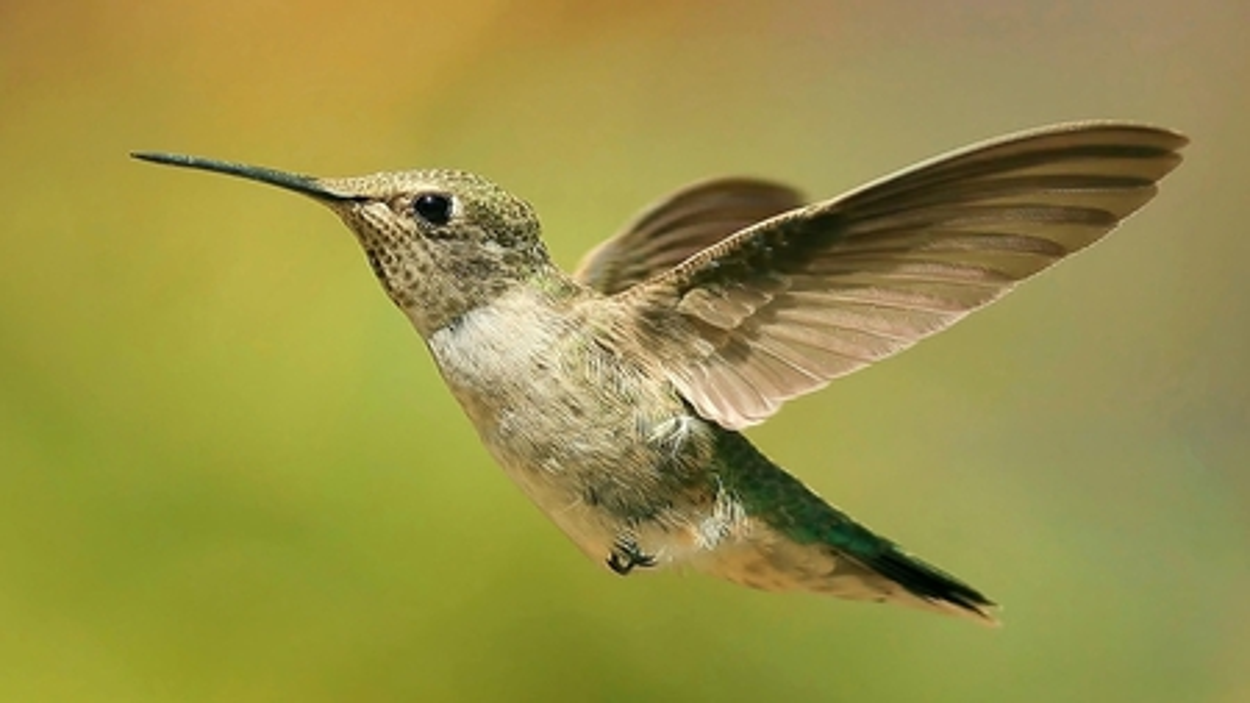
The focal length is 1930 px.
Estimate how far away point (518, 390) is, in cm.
16.9
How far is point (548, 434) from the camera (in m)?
0.17
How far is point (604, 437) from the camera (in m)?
0.17
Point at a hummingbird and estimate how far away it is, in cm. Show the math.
Pixel: (718, 332)
Edges: (134, 156), (1176, 165)
Size in pixels = √((1176 - 134)² + (165 - 156)²) = 1042 px
Actual size ≈ 9.2 cm
Depth = focal length × actual size / size in pixels = 1930 × 9.2 / 1042 = 17.0 cm
